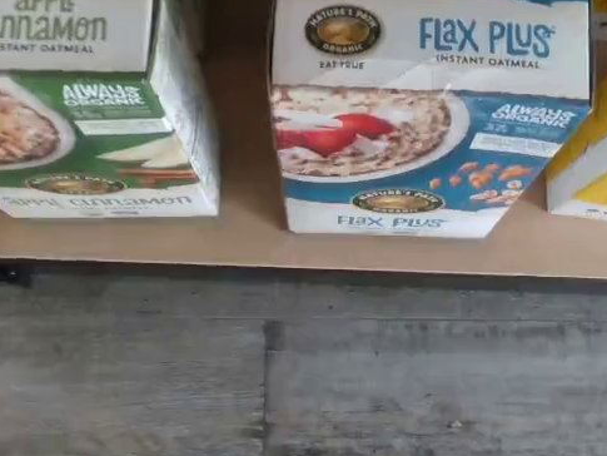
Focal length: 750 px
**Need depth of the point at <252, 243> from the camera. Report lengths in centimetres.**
48.2 centimetres

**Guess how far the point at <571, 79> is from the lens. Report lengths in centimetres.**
28.3 centimetres

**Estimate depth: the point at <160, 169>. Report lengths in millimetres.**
383 millimetres

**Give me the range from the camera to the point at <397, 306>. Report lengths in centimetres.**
54.8 centimetres

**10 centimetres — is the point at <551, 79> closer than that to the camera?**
No

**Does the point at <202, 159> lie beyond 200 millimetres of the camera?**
Yes

